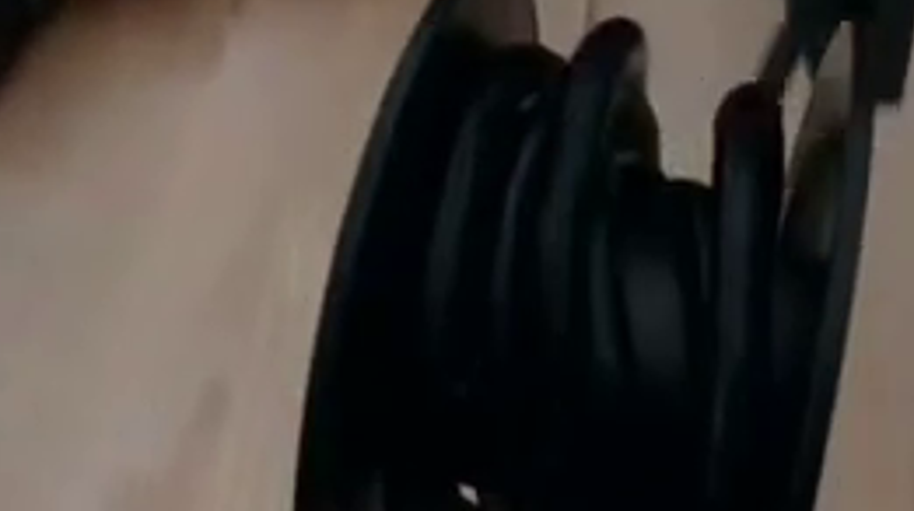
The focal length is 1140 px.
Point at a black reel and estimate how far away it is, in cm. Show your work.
Position in the image: (583, 306)
Edges: (322, 306), (832, 398)
Apparent size = √((832 - 322)² + (398 - 306)²) = 518 px
True size ≈ 4.3 cm
Distance = focal length × true size / apparent size = 1140 × 4.3 / 518 = 9.5 cm
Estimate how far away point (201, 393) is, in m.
0.330
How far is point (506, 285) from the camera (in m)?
0.100
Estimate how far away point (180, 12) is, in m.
0.406
